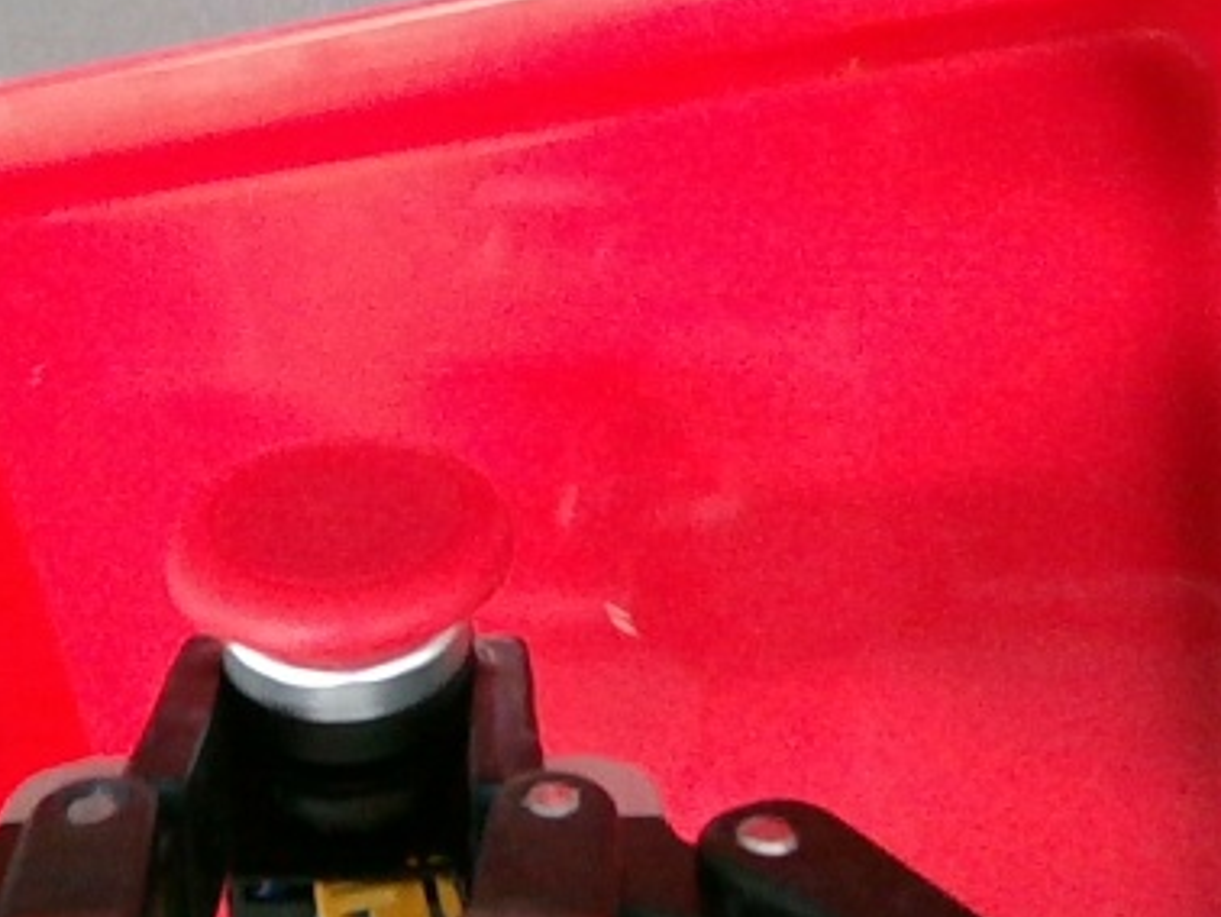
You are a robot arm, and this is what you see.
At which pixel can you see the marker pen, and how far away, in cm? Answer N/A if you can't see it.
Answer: N/A
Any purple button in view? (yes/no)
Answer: no
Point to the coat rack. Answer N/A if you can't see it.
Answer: N/A
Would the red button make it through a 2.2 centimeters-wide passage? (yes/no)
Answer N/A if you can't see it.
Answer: no
